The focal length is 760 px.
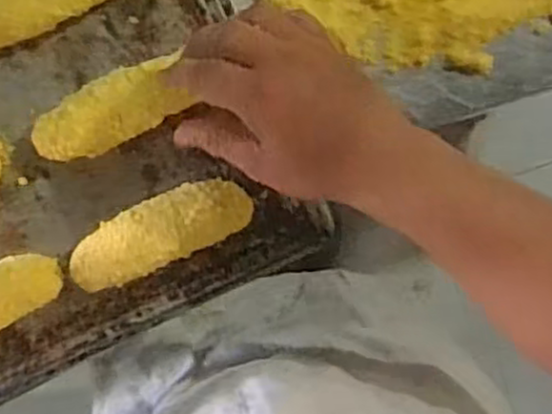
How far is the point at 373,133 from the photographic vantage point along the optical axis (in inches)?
16.77

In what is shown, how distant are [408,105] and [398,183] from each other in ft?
0.525

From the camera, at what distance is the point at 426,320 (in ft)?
2.417

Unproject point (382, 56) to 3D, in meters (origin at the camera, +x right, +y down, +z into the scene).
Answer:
(0.076, -0.108, 0.564)

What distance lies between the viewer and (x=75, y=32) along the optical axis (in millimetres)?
526

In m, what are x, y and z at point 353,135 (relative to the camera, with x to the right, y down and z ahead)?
(0.042, -0.039, 0.426)

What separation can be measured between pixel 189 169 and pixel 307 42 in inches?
5.47

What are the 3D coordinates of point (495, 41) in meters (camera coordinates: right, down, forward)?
(0.156, -0.118, 0.567)

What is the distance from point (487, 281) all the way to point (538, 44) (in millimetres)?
212

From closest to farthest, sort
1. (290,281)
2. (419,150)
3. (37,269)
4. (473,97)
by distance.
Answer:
(419,150) → (37,269) → (473,97) → (290,281)

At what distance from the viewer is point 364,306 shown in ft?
2.540

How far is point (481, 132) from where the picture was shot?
1424 mm

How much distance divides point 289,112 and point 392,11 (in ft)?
0.573

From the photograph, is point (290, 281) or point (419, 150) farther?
point (290, 281)

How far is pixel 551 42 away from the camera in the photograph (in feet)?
1.886

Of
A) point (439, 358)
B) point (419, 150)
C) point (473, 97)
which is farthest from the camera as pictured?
point (439, 358)

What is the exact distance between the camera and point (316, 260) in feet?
3.033

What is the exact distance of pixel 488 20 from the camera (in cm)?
56.2

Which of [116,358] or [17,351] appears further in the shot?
[116,358]

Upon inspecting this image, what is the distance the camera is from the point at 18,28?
50.0cm

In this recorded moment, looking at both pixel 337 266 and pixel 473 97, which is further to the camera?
pixel 337 266

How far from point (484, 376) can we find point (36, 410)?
3.278 ft

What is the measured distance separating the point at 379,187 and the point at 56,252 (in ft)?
0.782
